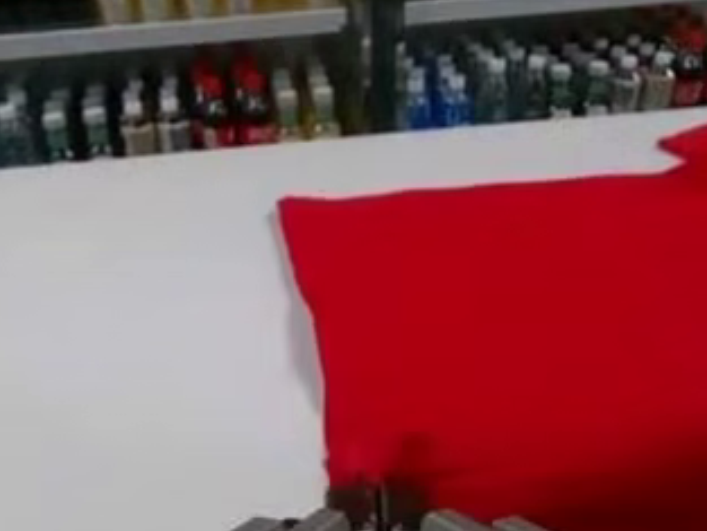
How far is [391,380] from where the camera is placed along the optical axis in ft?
1.182

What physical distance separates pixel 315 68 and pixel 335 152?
92.0 centimetres

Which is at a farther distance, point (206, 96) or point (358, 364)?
point (206, 96)

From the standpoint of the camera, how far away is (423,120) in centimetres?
146.2

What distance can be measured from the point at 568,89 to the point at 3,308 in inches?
50.80

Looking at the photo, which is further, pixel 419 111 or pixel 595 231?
pixel 419 111

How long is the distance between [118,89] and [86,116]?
0.168 metres

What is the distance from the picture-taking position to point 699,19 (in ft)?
5.370

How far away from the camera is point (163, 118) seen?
135.0cm

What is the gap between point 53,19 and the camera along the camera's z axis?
48.78 inches

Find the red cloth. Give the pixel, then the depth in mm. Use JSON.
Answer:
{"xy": [692, 321], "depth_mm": 392}

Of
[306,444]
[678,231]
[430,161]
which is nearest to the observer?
[306,444]

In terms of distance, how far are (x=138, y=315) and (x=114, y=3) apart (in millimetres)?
966

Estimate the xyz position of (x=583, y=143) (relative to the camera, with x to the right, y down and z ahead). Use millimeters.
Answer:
(198, -104, 650)

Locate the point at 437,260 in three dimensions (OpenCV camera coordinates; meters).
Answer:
(0.051, -0.002, 0.456)

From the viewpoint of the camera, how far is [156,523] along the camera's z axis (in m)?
0.313

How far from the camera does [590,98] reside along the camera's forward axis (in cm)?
151.6

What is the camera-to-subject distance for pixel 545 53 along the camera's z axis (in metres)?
1.574
